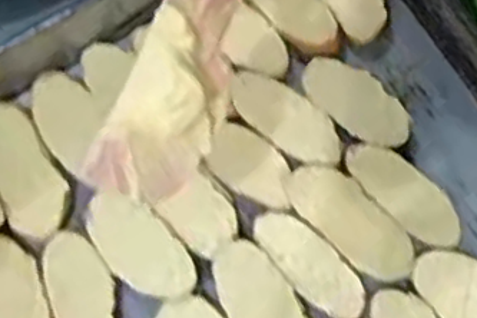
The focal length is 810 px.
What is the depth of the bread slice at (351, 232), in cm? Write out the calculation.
Edges: (295, 170), (408, 276)
Actual size ≈ 10.0 cm
Size in the image = √((408 - 295)² + (276 - 170)²) = 155 px
Distance from the camera = focal length × actual size / size in the image = 810 × 10.0 / 155 = 52.3 cm
